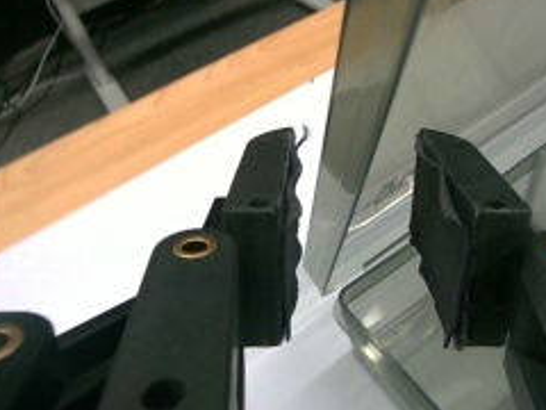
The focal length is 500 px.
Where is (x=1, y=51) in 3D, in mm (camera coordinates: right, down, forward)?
(-926, -529, 1772)

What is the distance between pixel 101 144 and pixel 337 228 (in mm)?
248

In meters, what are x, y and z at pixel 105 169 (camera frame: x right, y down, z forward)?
(-0.103, -0.022, 0.317)

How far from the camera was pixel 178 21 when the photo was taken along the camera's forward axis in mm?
1838

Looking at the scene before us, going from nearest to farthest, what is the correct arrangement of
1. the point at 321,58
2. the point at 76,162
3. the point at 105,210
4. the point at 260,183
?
the point at 260,183, the point at 105,210, the point at 76,162, the point at 321,58

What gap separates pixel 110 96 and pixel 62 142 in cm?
126.9

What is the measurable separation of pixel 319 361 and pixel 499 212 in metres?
0.128

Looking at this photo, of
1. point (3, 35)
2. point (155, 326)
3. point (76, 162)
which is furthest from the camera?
point (3, 35)

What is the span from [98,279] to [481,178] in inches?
7.69

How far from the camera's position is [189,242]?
0.258 feet

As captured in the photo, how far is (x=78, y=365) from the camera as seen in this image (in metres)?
0.070

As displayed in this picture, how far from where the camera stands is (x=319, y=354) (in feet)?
0.620

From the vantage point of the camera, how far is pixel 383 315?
0.604 feet

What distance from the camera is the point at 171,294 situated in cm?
6.8

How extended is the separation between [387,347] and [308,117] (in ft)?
0.475

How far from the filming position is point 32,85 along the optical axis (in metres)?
1.694

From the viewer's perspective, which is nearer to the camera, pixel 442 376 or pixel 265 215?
pixel 265 215

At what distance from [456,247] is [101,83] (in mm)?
1629

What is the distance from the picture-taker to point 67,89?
1648mm

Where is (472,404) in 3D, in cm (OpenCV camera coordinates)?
(6.8, 6.8, 16.2)

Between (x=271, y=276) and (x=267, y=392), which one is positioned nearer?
(x=271, y=276)

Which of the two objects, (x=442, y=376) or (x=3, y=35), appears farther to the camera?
(x=3, y=35)

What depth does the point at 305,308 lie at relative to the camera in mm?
203
